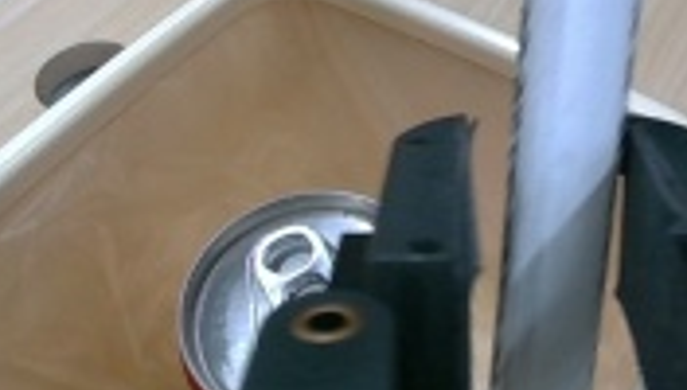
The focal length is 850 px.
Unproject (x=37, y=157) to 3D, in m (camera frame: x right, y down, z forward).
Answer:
(-0.071, -0.009, 0.216)

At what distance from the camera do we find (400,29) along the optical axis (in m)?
0.24

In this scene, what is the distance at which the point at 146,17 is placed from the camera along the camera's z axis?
465mm

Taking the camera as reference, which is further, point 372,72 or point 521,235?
point 372,72

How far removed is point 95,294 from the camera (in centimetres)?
25.3

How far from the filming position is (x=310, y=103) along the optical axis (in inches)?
11.12

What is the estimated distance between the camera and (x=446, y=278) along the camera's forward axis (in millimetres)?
77

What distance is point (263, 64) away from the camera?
0.874ft

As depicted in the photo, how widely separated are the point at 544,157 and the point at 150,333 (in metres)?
0.20

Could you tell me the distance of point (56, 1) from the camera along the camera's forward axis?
476 mm

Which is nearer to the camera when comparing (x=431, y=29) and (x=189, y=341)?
(x=189, y=341)

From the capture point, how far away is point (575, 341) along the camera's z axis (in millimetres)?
116

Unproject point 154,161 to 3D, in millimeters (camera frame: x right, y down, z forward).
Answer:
(-52, -10, 252)

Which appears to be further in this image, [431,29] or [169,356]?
[169,356]

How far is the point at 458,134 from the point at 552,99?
13mm

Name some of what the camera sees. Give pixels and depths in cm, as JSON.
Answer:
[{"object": "stick", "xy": [575, 56], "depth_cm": 10.3}]

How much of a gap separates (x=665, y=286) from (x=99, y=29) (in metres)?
0.42
